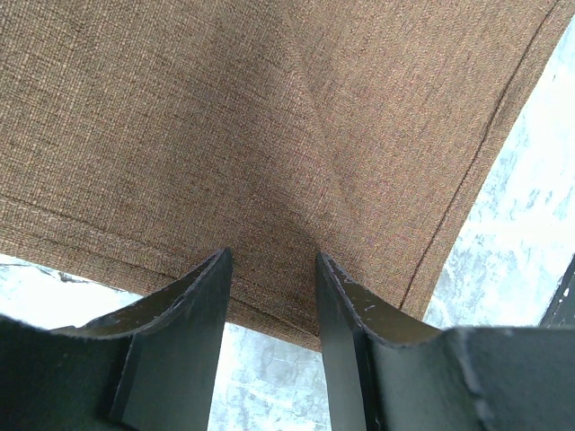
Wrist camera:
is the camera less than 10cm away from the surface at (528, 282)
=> nope
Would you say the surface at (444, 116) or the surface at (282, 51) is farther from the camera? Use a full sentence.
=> Between the surface at (444, 116) and the surface at (282, 51), the object deeper in the scene is the surface at (444, 116).
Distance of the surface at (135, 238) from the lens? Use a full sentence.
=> The distance from the camera to the surface at (135, 238) comes out to 13.7cm.
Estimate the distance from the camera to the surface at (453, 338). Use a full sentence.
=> Seen from the camera, the surface at (453, 338) lies at a depth of 3.4cm.
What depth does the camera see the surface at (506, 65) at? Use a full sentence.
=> From the viewpoint of this photo, the surface at (506, 65) is 17.3cm away.
